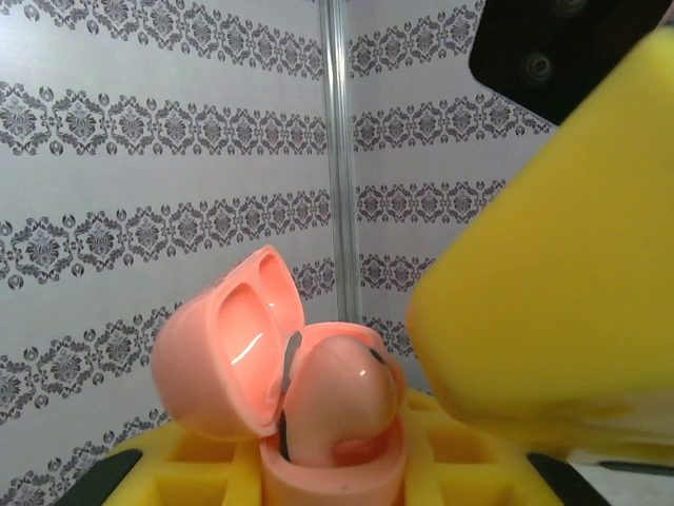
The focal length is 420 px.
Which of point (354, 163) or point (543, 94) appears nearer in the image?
point (543, 94)

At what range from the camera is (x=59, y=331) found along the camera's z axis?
0.457 meters

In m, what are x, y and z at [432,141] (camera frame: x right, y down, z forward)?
(0.174, -0.195, 0.703)

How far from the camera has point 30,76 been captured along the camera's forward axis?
422mm

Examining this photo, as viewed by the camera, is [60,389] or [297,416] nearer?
[297,416]

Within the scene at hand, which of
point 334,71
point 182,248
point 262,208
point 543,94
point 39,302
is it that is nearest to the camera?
point 543,94

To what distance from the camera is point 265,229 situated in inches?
27.29

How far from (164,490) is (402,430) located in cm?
3.7

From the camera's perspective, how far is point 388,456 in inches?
2.38

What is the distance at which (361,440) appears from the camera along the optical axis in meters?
0.062

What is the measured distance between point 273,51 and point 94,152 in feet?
1.147

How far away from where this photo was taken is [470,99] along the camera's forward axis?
652 millimetres

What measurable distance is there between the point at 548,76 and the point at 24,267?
1.633 feet

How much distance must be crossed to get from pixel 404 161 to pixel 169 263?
17.09 inches

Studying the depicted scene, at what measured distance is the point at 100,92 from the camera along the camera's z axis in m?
0.476

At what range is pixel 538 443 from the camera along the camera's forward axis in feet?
0.170

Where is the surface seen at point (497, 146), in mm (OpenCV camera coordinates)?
(260, -171, 640)
